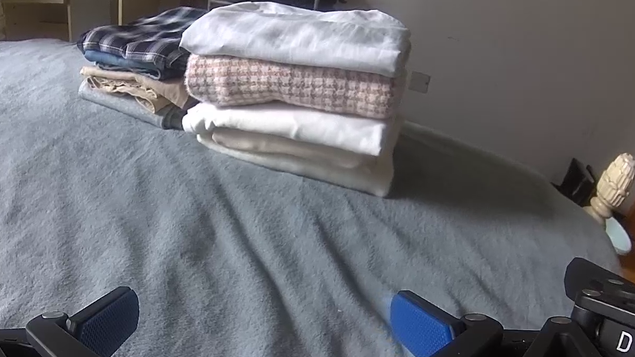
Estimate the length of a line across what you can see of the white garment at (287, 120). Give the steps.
True size ≈ 4.3 cm
Edges: (285, 137), (289, 105)
Apparent size = sqrt((289 - 285)^2 + (137 - 105)^2) = 32 px
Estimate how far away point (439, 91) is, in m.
1.644
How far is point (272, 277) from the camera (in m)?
0.431
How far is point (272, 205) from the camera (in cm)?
51.7
